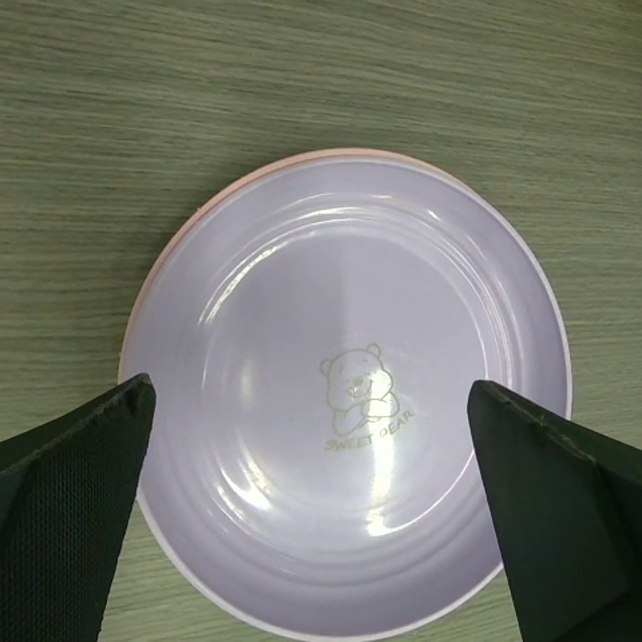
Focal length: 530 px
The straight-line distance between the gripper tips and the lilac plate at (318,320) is 9 centimetres.
